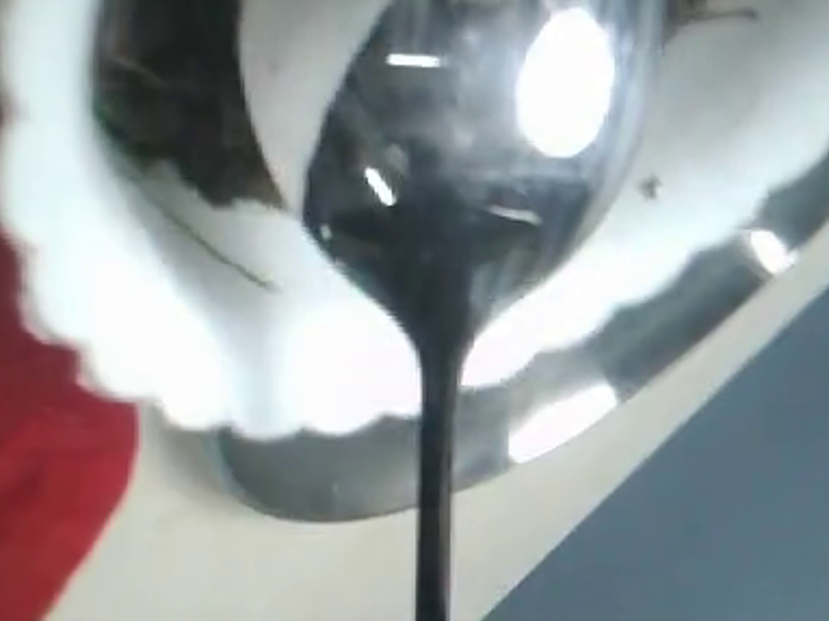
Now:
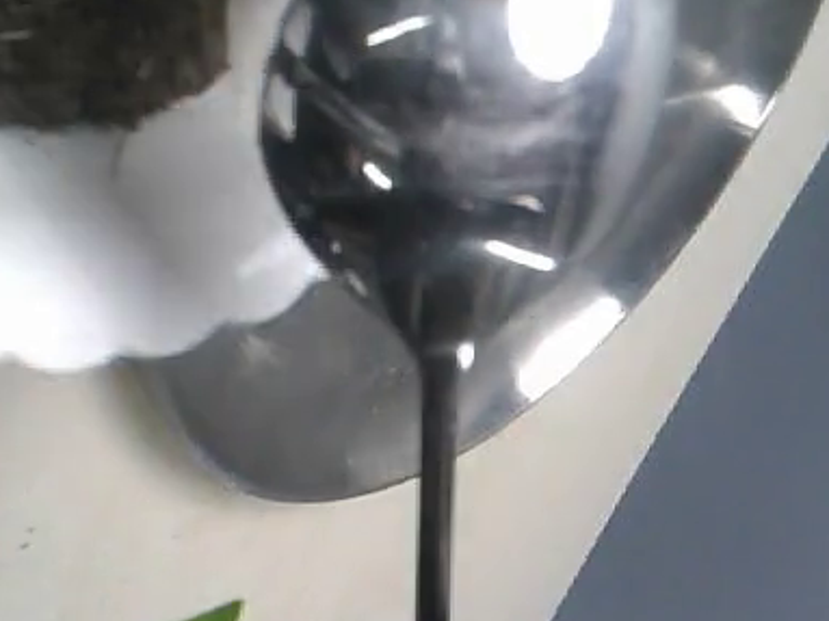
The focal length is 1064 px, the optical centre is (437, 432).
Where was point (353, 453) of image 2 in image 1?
[341, 482]
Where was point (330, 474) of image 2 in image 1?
[318, 497]
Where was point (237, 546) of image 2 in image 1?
[208, 541]
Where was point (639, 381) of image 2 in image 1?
[601, 464]
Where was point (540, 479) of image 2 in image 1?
[487, 533]
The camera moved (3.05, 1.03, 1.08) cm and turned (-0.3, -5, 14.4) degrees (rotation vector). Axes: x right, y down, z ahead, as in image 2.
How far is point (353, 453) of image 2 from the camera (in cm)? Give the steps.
In image 1: (341, 482)
Lens distortion: small
Corrected for the turn = (341, 482) rotated by (0.3, 5, -14.4) degrees = (448, 487)
Parallax in x = 448 − 353 = 95 px
Pixels from centre = 448 − 437 = 11 px
Depth = (focal length × move right − pixels from centre × move ahead) ÷ parallax = (1064 × 3.05 − 11 × 1.08) ÷ 95 = (3245.2 − 11.88) ÷ 95 = 3233.32 ÷ 95 = 34.0 cm
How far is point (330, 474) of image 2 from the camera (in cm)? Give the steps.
In image 1: (318, 497)
Lens distortion: small
Corrected for the turn = (318, 497) rotated by (0.3, 5, -14.4) degrees = (429, 507)
Parallax in x = 429 − 330 = 99 px
Pixels from centre = 429 − 437 = -8 px
Depth = (focal length × move right − pixels from centre × move ahead) ÷ parallax = (1064 × 3.05 − (-8) × 1.08) ÷ 99 = (3245.2 − (-8.64)) ÷ 99 = 3253.84 ÷ 99 = 32.9 cm
